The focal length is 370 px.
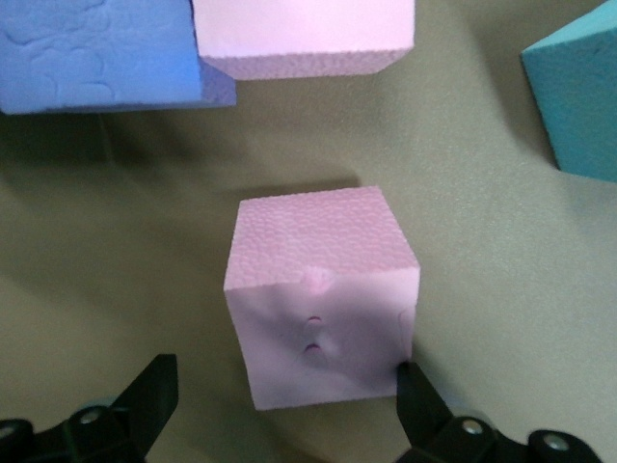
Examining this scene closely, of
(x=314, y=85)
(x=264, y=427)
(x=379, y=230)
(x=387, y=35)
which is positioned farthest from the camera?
(x=264, y=427)

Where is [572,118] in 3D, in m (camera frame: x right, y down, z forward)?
(0.105, -0.047, 0.149)

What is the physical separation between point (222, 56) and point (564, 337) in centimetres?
21.8

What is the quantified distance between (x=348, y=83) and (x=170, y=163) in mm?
87

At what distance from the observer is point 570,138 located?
0.156 m

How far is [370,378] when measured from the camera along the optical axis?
142 mm

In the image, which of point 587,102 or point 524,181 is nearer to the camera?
point 587,102

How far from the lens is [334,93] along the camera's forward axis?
0.528 feet

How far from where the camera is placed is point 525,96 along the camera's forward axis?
164 millimetres

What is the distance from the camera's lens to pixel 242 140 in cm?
16.6

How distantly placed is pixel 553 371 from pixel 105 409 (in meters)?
0.223

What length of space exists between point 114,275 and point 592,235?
0.239 metres

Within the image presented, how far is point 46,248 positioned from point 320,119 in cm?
14.5

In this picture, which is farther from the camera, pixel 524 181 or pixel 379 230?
pixel 524 181

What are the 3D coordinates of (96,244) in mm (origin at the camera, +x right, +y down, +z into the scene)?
(-104, 4, 179)

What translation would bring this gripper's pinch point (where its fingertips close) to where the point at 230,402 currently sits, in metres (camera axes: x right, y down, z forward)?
(-0.035, 0.032, 0.046)

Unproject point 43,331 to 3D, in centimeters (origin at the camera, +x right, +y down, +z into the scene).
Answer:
(-14.0, 5.0, 19.3)

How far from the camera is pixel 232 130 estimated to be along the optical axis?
0.165 m

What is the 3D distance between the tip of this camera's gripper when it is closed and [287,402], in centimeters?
2.0

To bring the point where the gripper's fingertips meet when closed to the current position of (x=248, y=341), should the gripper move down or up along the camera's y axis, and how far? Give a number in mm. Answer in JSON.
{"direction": "up", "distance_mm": 26}

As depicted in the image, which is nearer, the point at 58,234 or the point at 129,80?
the point at 129,80

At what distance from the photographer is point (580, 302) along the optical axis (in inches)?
7.72

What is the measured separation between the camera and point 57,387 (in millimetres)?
204

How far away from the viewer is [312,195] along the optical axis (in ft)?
0.526

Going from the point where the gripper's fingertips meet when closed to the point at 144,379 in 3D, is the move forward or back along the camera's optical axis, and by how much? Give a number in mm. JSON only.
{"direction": "back", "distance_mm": 36}

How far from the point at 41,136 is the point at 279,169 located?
105 millimetres

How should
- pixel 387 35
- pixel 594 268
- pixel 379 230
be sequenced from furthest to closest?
1. pixel 594 268
2. pixel 379 230
3. pixel 387 35
